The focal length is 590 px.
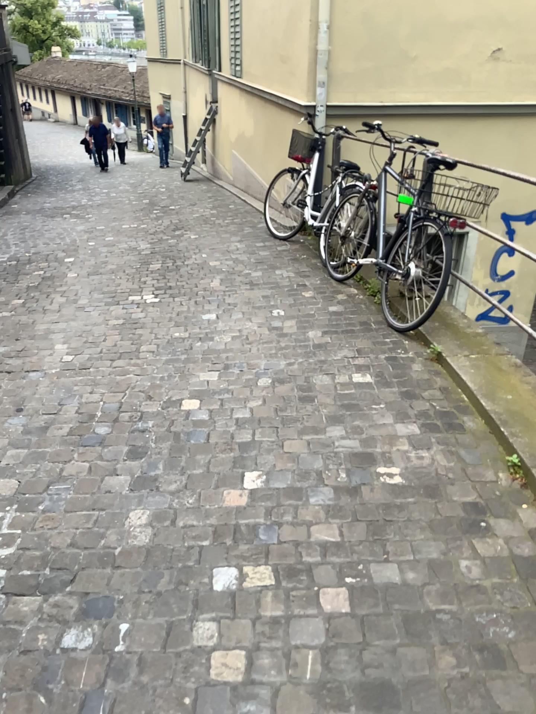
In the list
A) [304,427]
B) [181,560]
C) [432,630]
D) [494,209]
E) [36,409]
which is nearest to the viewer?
[432,630]

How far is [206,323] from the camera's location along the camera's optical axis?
12.7 feet

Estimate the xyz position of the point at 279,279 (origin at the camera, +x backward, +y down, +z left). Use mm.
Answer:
(-4668, -558, -98)

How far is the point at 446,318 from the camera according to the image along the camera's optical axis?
144 inches

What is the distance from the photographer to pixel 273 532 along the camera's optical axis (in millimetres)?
2016

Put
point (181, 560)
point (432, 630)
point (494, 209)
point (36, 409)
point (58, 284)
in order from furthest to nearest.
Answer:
point (58, 284) → point (494, 209) → point (36, 409) → point (181, 560) → point (432, 630)

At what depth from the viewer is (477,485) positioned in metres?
2.23

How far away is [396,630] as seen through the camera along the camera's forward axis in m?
1.63

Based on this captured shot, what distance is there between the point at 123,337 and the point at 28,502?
64.8 inches

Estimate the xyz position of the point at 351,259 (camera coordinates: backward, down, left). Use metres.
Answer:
(-4.41, -0.67, -0.64)

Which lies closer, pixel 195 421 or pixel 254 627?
pixel 254 627

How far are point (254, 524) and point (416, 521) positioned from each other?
56 cm

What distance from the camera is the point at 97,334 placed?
3.77 metres

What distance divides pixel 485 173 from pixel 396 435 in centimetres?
174

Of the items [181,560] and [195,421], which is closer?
[181,560]

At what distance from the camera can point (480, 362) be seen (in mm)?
3096

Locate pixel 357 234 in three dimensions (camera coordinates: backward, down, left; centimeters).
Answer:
(-439, -86, -67)

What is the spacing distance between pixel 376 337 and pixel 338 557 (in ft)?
6.05

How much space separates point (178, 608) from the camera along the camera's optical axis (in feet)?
5.65

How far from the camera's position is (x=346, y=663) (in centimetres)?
155

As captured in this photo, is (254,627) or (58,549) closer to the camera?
(254,627)

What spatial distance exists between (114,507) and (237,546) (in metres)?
0.51

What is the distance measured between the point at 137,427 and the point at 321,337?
1349 millimetres
